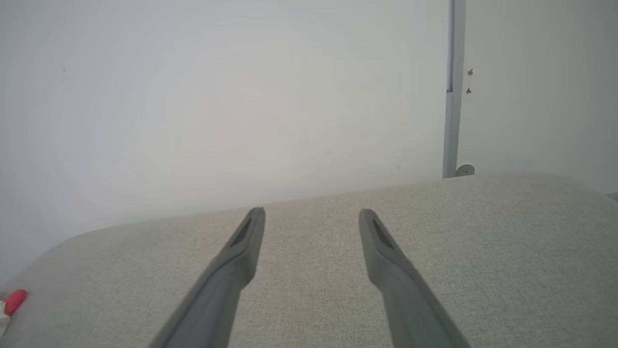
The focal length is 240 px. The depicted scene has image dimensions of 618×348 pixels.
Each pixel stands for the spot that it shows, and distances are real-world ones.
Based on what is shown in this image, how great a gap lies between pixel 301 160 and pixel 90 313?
416 millimetres

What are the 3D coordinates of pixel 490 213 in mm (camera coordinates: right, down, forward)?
(223, 50, 285)

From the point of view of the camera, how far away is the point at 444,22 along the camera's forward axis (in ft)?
1.330

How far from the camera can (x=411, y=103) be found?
0.461 m

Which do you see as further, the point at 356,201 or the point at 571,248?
the point at 356,201

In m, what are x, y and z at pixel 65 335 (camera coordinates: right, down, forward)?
(-0.308, 0.207, 0.282)

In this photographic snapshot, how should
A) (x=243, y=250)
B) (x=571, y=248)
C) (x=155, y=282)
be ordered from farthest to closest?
(x=155, y=282), (x=571, y=248), (x=243, y=250)

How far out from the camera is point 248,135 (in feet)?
1.681

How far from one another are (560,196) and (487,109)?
272 millimetres

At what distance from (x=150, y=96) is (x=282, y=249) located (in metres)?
0.430

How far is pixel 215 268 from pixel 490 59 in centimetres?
60.4

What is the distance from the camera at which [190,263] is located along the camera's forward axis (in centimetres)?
33.6

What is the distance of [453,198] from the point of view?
32.5cm

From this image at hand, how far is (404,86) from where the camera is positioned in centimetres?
45.0

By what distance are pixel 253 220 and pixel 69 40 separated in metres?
0.640

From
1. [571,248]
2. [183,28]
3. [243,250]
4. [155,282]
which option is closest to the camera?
[243,250]

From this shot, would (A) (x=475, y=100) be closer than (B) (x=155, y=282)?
No

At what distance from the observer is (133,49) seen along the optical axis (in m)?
0.452

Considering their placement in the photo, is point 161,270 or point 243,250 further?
point 161,270

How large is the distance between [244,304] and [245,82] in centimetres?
38.5

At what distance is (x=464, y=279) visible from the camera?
8.74 inches

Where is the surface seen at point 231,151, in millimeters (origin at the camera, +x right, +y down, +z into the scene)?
(-171, -48, 531)

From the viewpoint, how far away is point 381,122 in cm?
48.1
